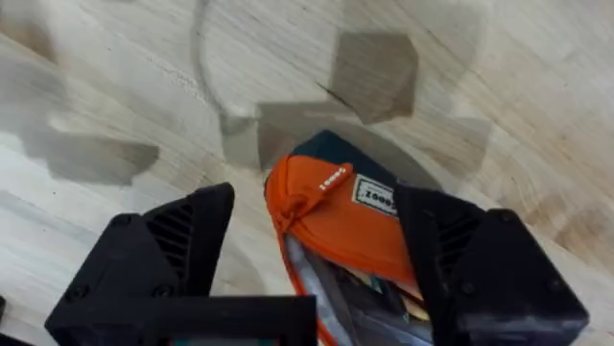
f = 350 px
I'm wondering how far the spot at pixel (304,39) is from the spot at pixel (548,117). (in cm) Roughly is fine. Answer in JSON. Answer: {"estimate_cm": 17}
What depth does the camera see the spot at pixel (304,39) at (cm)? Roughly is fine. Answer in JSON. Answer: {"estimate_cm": 22}
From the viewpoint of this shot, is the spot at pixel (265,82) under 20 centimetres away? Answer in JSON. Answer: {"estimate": false}
